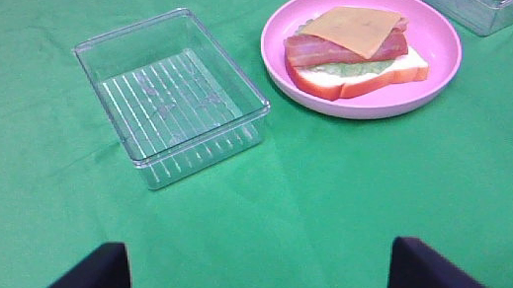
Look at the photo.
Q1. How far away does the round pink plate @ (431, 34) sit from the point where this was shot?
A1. Roughly 55.0 centimetres.

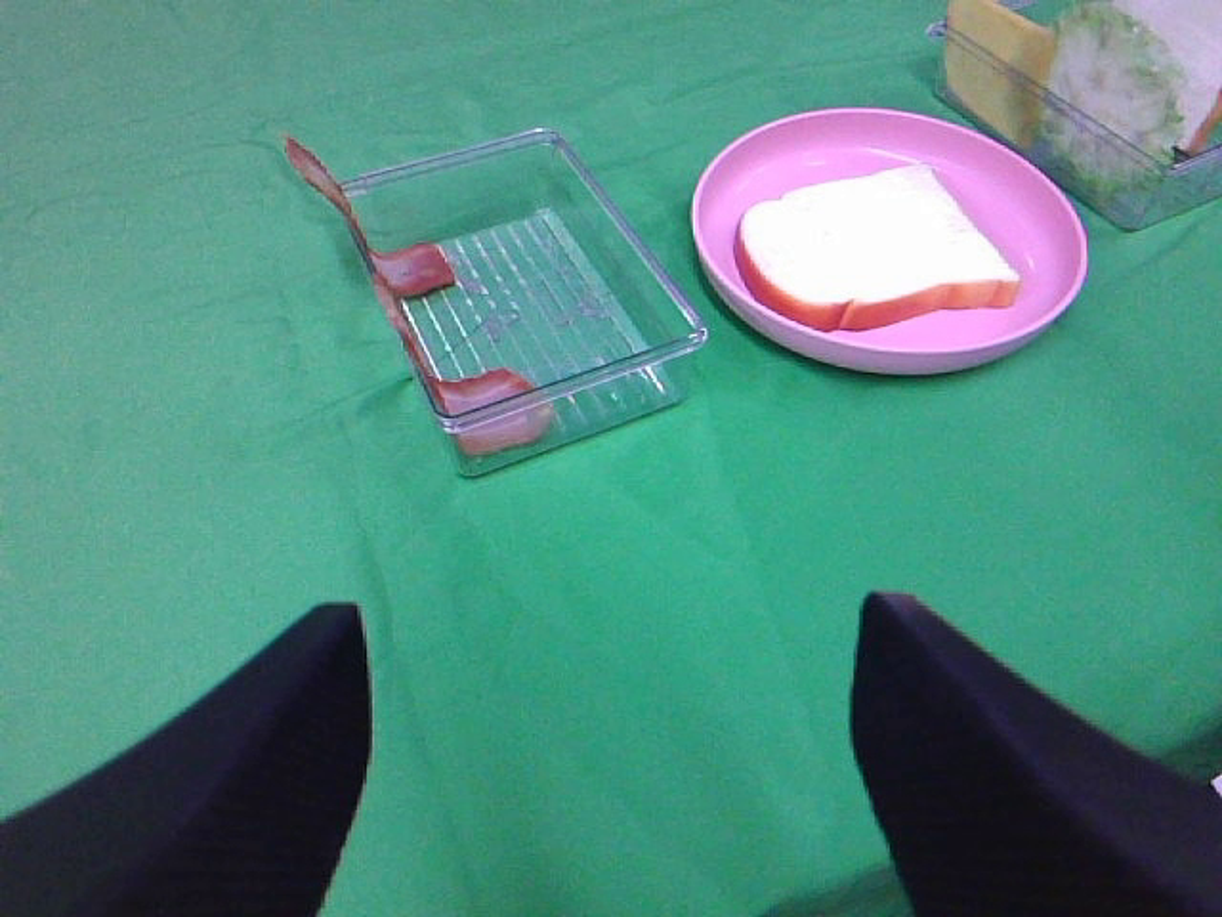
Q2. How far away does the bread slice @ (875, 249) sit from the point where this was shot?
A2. Roughly 50.8 centimetres.

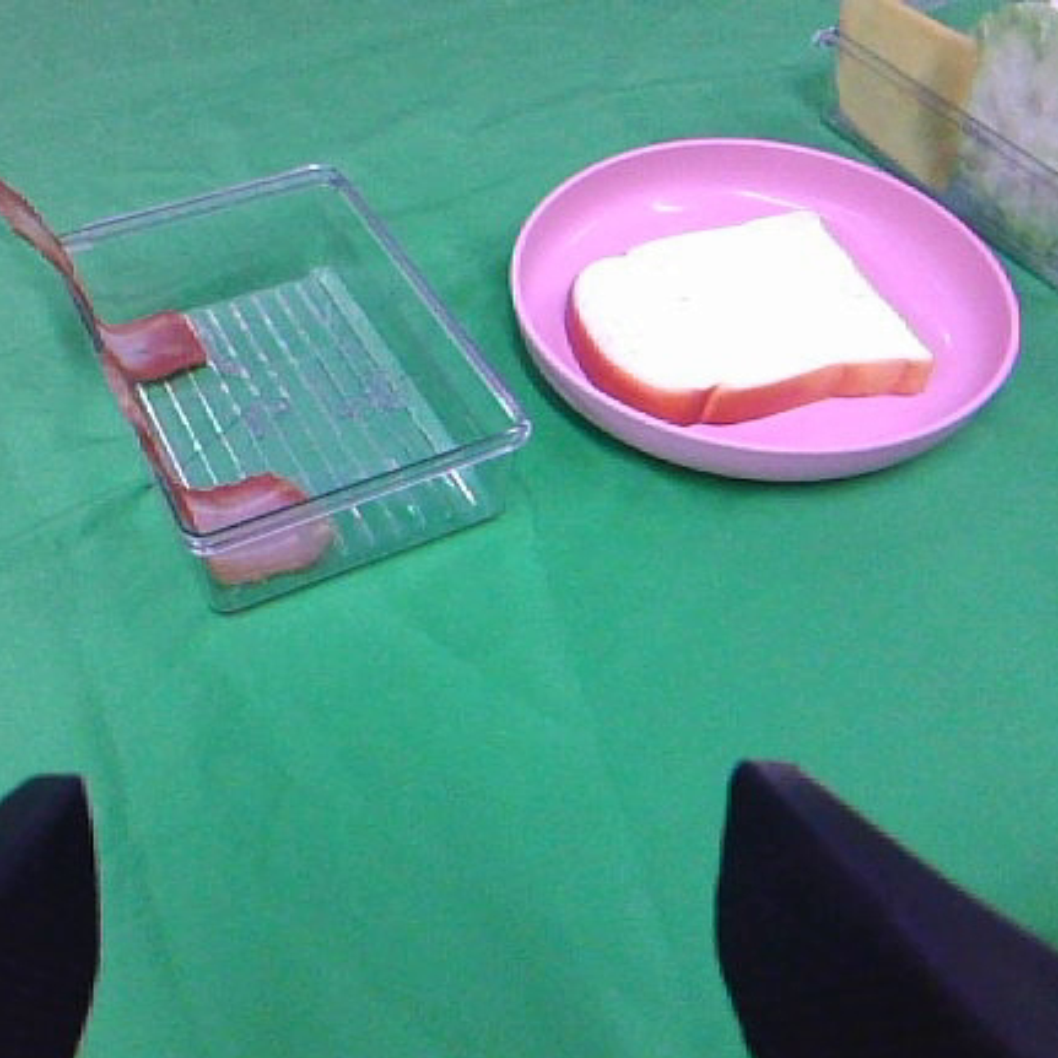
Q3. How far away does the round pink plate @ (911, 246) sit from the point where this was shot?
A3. Roughly 55.4 centimetres.

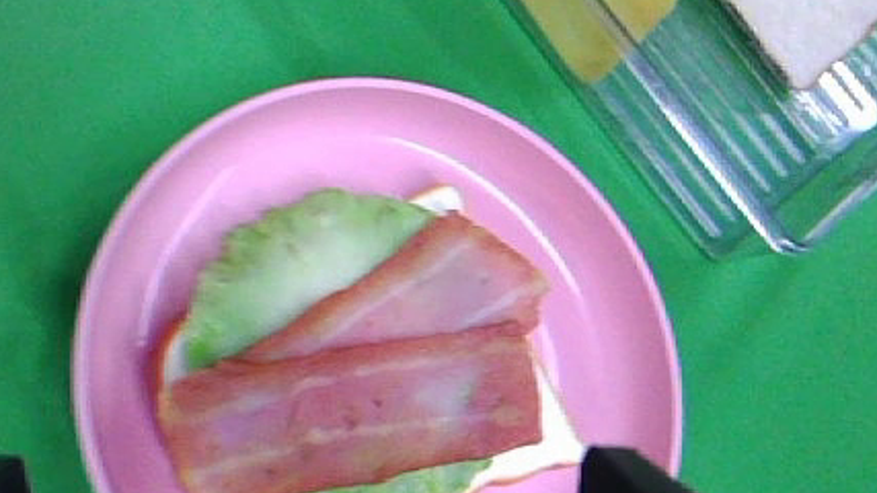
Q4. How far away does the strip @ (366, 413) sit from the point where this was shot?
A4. Roughly 33.1 centimetres.

